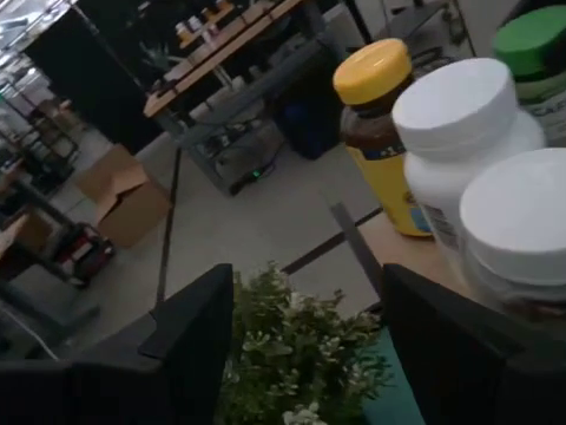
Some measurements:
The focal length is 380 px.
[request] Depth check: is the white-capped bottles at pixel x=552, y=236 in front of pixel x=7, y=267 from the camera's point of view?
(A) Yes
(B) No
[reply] A
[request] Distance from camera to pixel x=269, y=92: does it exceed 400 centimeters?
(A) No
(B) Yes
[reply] A
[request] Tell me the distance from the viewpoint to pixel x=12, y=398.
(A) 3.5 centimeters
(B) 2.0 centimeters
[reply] A
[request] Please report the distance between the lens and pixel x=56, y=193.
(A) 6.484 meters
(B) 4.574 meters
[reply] B
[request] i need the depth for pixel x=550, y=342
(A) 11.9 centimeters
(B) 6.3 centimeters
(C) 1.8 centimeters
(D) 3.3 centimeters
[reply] B
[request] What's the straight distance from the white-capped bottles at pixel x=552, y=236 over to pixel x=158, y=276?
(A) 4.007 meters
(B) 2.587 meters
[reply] B
